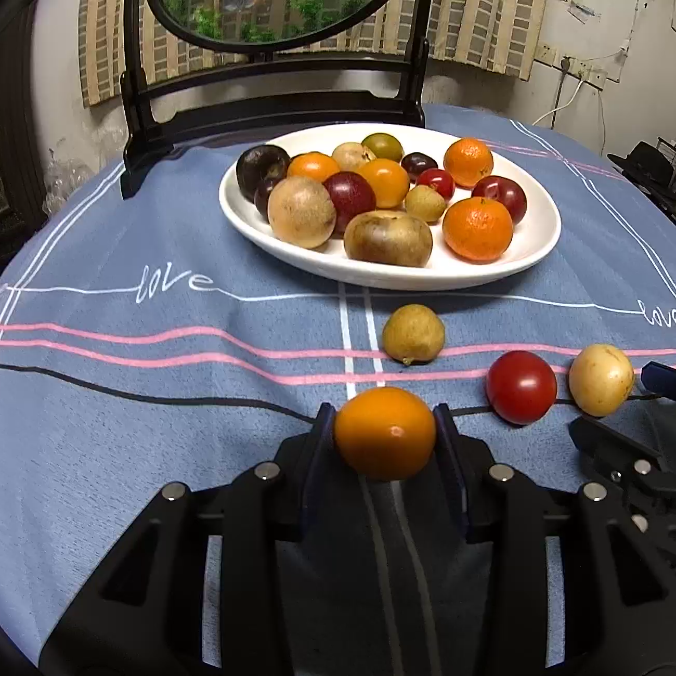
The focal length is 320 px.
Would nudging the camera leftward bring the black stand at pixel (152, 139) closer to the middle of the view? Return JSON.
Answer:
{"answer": "yes"}
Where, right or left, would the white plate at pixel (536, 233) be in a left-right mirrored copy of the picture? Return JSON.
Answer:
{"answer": "left"}
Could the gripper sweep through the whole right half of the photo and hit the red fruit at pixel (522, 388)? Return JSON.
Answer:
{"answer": "yes"}
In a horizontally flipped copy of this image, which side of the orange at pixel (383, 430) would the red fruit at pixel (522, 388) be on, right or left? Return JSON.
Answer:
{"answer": "left"}
